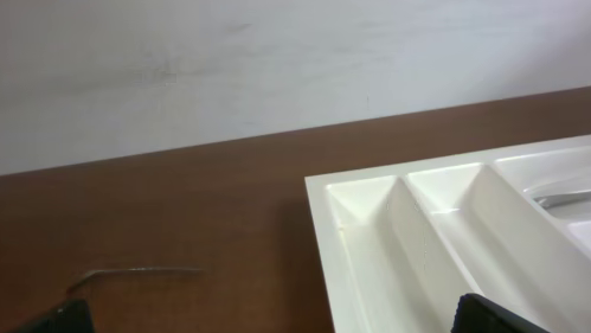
Query: Say which is more distant from the camera: point column 14, row 299 or point column 27, row 115.
a) point column 14, row 299 b) point column 27, row 115
Result: b
Query: Between point column 554, row 324 and point column 477, row 51, what's closest to the camera?
a) point column 554, row 324 b) point column 477, row 51
Result: a
Query: From this vantage point, how far off is point column 514, row 263?
a) 488 millimeters b) 136 millimeters c) 209 millimeters d) 319 millimeters
Result: d
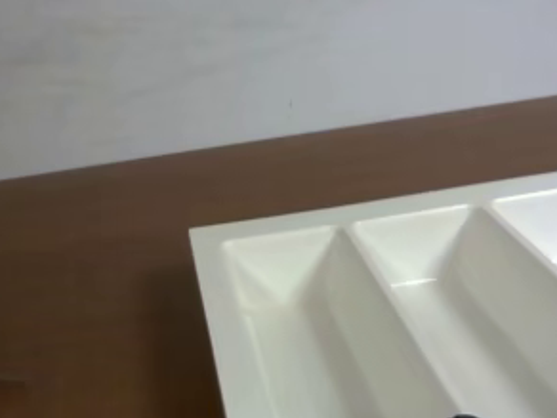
Query: Say which is more distant from the camera: point column 119, row 306 or point column 222, row 321.
a) point column 119, row 306 b) point column 222, row 321
Result: a
Query: Between point column 56, row 214 and point column 529, row 130, what's closest to the camera?
a) point column 529, row 130 b) point column 56, row 214
Result: b
Query: From this vantage point, how far off is point column 487, row 275?
a) 927 millimeters b) 386 millimeters c) 598 millimeters
Result: b
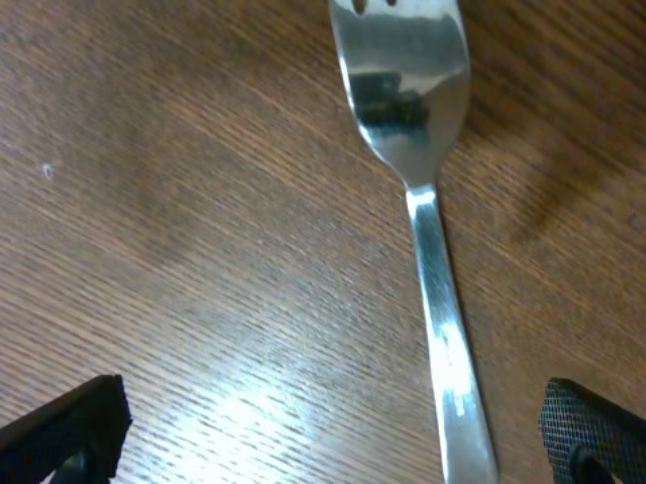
Query: Between point column 67, row 148 and point column 440, row 350, what's closest to the camera?
a) point column 440, row 350 b) point column 67, row 148
Result: b
Query: From this vantage point, how far off is point column 225, row 205?
a) 116 millimeters b) 51 millimeters c) 77 millimeters d) 175 millimeters
Result: a
